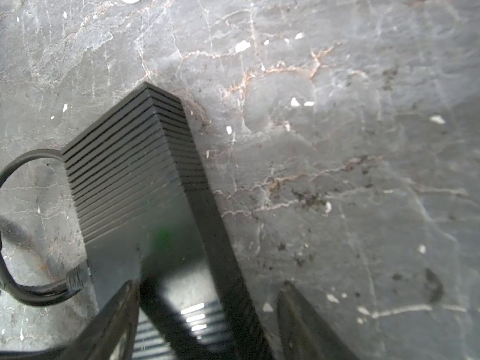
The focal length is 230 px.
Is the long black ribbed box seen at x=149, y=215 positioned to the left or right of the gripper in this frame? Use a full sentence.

Horizontally, the long black ribbed box is offset from the gripper to the left.

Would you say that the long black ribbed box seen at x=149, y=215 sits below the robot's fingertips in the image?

No.

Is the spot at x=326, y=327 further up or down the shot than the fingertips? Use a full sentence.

In the shot, the spot at x=326, y=327 appears further down.

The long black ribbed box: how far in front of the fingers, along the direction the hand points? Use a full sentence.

Along the gripper's pointing direction, the long black ribbed box lies ahead of the fingertips by 1.7 centimeters.

